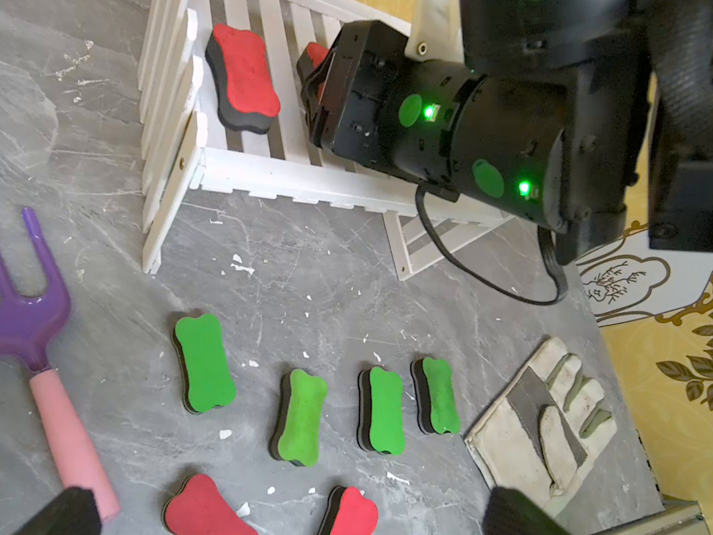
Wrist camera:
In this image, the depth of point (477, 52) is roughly 16.7 centimetres.
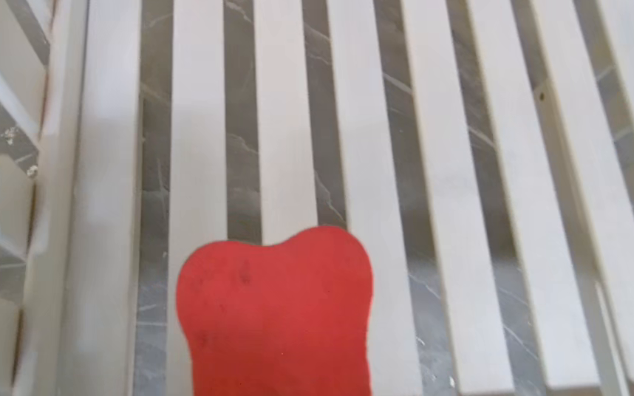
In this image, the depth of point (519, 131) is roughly 20.1 centimetres.
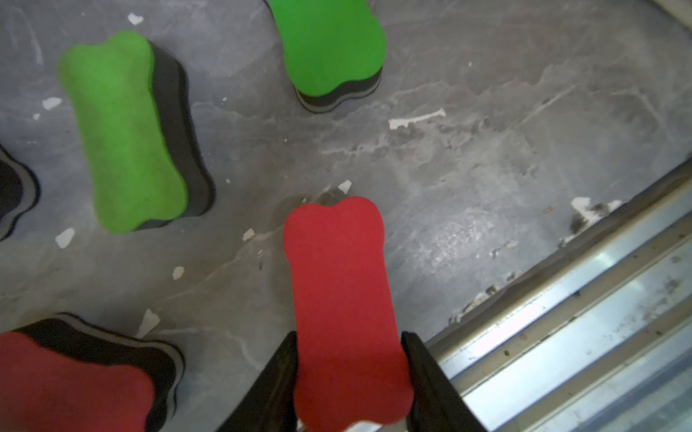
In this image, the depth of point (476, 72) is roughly 11.2 centimetres.
